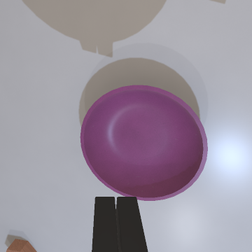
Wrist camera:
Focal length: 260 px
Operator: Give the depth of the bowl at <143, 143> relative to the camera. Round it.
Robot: 22 cm.
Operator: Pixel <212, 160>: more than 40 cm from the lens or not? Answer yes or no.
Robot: No.
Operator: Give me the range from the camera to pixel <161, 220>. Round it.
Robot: 25 cm.
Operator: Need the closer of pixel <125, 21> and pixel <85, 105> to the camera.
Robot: Pixel <125, 21>.
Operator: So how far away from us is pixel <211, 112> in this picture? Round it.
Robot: 20 cm.
